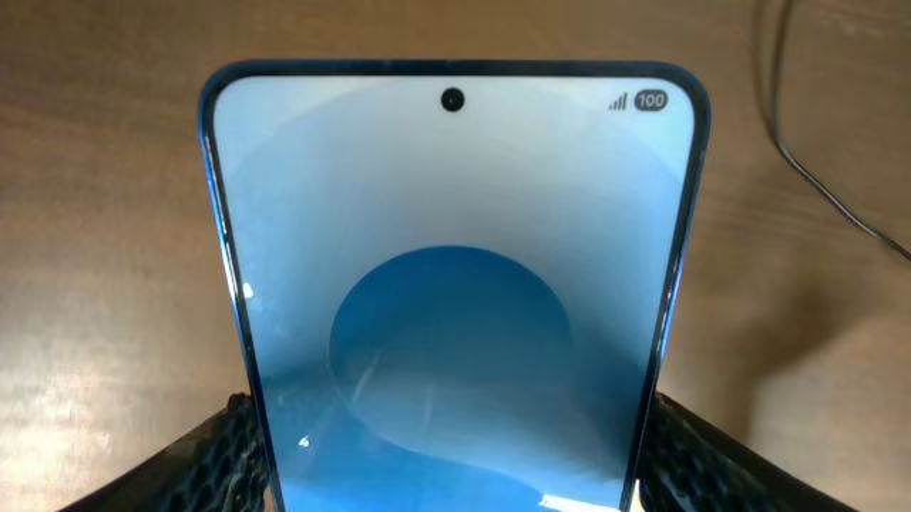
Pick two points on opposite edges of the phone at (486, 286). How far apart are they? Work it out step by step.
Real span ≈ 7.4 cm
Endpoints: (229, 286), (675, 286)
Span in pixels = 675 - 229 = 446 px
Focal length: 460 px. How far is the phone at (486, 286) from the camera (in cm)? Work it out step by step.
Distance = focal length × real span / span in pixels = 460 × 7.4 / 446 = 7.6 cm
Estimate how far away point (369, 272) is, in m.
0.08
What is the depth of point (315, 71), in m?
0.07
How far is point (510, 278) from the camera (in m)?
0.08
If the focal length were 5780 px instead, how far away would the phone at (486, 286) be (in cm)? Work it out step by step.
Distance = focal length × real span / span in pixels = 5780 × 7.4 / 446 = 95.9 cm
